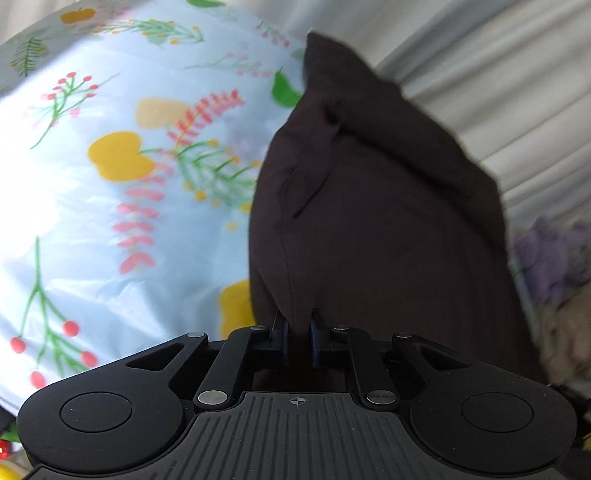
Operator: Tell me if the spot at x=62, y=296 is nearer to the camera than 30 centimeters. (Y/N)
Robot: Y
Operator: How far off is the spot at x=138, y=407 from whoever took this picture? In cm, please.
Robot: 5.0 centimeters
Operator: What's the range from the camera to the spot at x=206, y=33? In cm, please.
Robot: 34.8 centimeters
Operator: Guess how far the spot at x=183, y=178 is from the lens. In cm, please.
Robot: 23.3 centimeters
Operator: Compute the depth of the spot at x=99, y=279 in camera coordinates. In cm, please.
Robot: 16.3 centimeters
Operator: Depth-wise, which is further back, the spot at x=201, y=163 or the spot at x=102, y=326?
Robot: The spot at x=201, y=163
